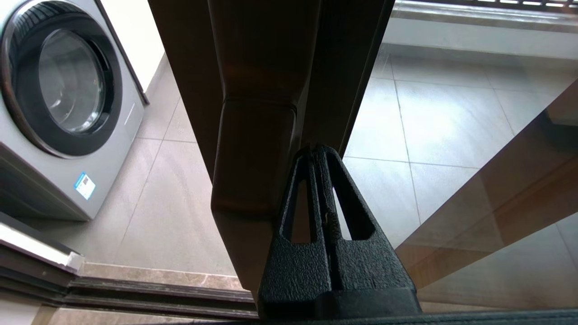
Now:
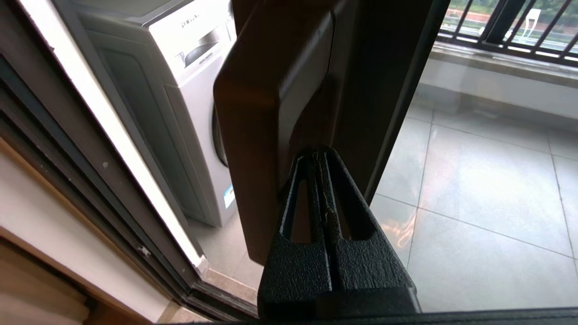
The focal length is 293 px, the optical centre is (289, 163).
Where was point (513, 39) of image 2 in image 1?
out of view
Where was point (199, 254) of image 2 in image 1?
[66, 252]
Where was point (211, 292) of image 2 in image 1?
[91, 284]
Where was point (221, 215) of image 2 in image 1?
[83, 207]
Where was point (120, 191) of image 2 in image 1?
out of view
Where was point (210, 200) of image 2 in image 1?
[59, 196]
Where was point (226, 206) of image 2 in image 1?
[86, 197]
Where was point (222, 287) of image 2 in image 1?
[103, 276]
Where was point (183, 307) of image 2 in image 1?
[61, 307]
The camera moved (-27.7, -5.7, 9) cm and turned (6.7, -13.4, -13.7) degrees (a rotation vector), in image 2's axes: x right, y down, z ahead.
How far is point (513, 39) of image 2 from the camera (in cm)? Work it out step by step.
In image 1: out of view, so can't triangulate
Estimated depth: about 175.7 cm
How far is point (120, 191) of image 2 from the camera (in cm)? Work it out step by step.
In image 1: out of view, so can't triangulate
Estimated depth: about 56.6 cm
